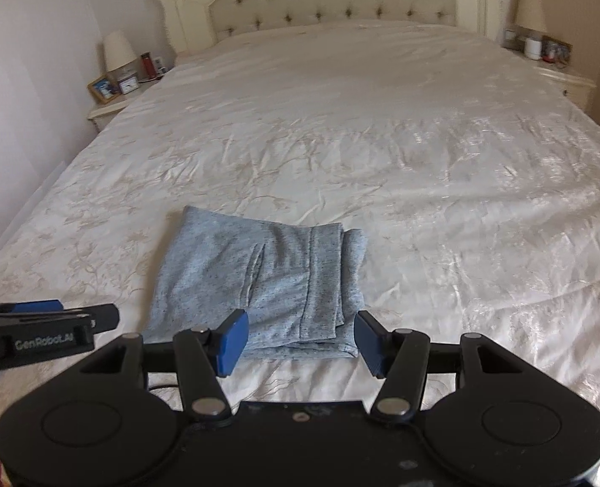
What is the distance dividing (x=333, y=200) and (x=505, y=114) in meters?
0.615

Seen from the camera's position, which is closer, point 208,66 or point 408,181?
point 408,181

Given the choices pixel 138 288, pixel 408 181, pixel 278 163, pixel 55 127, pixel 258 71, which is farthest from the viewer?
pixel 55 127

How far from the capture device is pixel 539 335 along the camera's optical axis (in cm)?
33.2

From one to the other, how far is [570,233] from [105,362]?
618 mm

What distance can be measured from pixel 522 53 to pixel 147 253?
2.052 metres

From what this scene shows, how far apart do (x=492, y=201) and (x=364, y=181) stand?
9.75 inches

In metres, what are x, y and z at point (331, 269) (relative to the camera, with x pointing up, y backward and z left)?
(-0.035, -0.425, -0.041)

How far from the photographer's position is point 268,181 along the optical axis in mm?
631

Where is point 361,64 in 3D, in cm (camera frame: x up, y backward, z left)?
(66.4, -104.9, -22.8)

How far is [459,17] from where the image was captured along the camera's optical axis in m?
1.292

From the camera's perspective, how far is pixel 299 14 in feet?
4.702

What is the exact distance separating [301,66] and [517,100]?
2.624 ft

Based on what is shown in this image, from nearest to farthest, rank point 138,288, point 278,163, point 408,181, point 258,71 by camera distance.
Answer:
point 138,288, point 408,181, point 278,163, point 258,71

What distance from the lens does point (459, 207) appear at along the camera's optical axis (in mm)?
508

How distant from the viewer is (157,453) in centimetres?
4.2

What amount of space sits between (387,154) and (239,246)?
1.243 ft

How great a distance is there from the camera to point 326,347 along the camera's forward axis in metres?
0.379

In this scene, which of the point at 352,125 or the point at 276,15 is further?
the point at 276,15

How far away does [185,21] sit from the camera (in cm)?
150.2

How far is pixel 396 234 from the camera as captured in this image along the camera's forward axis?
1.607 ft

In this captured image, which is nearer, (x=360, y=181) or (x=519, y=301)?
(x=519, y=301)

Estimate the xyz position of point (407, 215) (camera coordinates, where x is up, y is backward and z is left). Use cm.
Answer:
(4.6, -51.5, -17.9)
